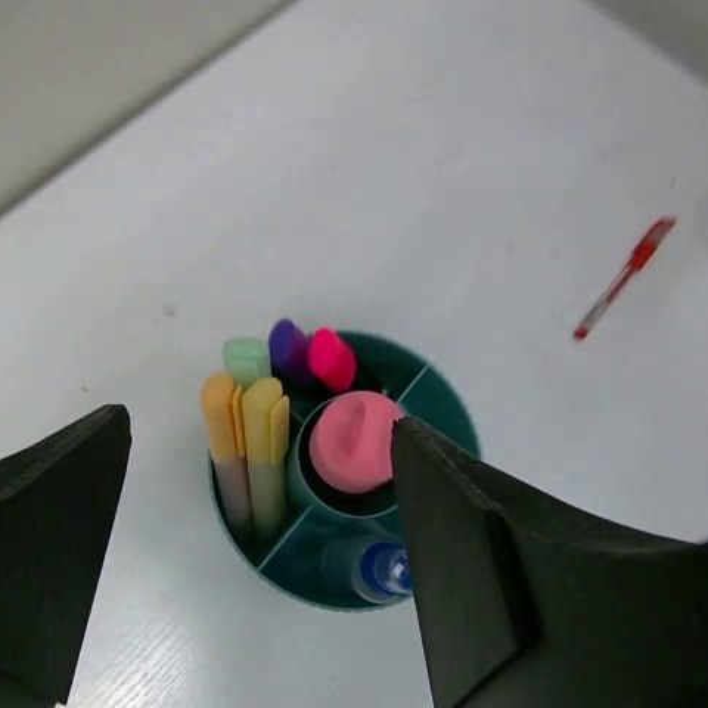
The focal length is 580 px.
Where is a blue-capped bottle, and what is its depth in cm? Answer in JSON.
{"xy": [366, 567], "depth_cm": 26.3}
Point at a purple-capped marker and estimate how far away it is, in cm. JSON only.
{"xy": [288, 345], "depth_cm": 30.0}
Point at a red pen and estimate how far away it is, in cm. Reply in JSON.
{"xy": [645, 250], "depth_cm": 47.7}
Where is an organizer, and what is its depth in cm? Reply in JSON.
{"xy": [288, 561], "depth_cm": 29.6}
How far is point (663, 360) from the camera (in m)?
0.452
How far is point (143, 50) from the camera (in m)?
0.431
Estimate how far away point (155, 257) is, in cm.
43.7
